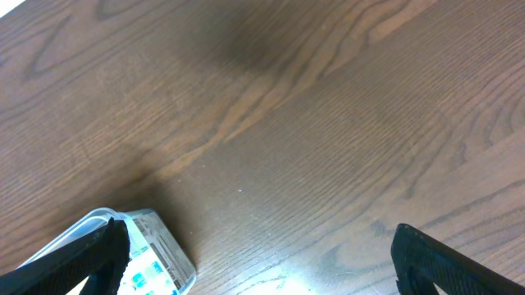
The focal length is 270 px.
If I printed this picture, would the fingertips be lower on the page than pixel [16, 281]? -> Nope.
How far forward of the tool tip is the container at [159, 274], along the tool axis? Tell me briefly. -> Along the tool axis, the container at [159, 274] sits beyond the tool tip by 12.2 cm.
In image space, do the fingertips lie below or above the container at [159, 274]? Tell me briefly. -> The fingertips appear above the container at [159, 274] in the photo.
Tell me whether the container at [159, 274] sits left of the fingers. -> yep
